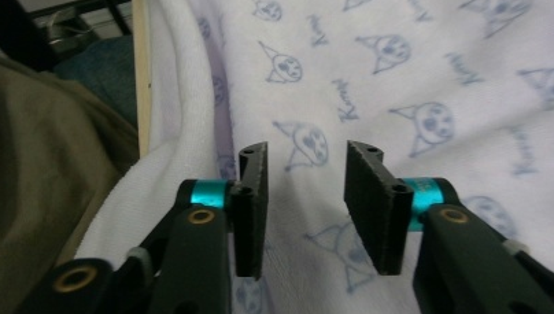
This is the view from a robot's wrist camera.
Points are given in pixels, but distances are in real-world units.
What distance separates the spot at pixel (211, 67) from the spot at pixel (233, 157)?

about 60 mm

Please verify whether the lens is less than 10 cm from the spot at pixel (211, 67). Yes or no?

no

